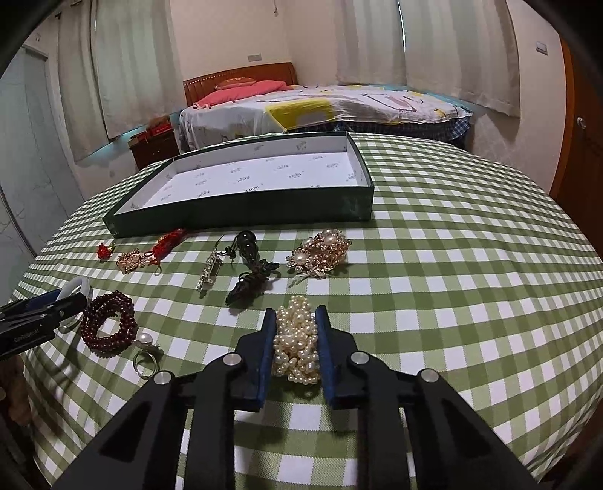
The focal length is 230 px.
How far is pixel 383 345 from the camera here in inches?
4.66

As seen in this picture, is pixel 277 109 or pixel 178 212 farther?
pixel 277 109

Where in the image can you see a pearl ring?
(145, 351)

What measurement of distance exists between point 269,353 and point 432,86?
1.863 m

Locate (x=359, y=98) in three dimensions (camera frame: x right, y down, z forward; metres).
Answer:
(0.269, -0.660, 0.757)

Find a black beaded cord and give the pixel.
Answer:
(254, 273)

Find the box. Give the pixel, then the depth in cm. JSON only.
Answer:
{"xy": [264, 211], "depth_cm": 20.6}

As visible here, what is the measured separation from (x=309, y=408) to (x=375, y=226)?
158 millimetres

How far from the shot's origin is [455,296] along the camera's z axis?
0.434ft

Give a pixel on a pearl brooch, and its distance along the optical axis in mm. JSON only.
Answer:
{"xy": [320, 250], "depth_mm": 168}

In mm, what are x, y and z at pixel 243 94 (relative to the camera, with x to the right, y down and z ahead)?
(-476, -1539, 1724)

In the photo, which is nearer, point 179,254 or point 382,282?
point 382,282

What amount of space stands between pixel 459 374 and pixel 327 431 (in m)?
0.080

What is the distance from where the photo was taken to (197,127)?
1279mm

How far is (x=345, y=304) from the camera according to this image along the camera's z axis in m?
0.143

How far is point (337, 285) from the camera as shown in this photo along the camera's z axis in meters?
0.155

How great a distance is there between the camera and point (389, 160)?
1.047 ft

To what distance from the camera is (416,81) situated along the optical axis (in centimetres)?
115.0

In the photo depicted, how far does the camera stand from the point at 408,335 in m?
0.120

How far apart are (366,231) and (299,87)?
267.5 cm

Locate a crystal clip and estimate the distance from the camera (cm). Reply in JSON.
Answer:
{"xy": [209, 273], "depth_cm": 17.6}

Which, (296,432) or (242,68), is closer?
(296,432)
